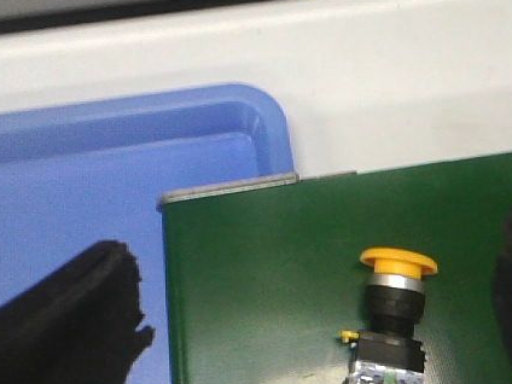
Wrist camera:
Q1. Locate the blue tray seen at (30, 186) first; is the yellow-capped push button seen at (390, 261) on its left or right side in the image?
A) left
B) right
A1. B

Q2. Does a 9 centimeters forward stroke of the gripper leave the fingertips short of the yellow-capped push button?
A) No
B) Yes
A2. B

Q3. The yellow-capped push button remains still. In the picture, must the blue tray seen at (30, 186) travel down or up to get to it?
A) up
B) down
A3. B

